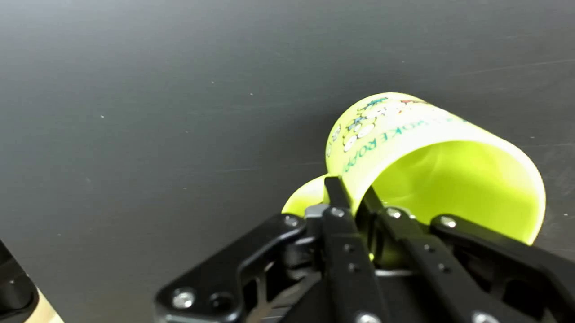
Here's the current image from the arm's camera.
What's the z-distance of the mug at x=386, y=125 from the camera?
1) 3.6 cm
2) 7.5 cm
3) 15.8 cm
3
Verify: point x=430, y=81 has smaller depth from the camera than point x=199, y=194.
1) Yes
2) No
1
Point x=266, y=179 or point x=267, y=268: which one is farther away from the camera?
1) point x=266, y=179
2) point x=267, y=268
1
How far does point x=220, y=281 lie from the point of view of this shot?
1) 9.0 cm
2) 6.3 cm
1
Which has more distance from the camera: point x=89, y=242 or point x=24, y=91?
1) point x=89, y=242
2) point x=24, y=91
1
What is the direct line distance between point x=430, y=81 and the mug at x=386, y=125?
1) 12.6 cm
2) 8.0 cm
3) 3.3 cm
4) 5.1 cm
1
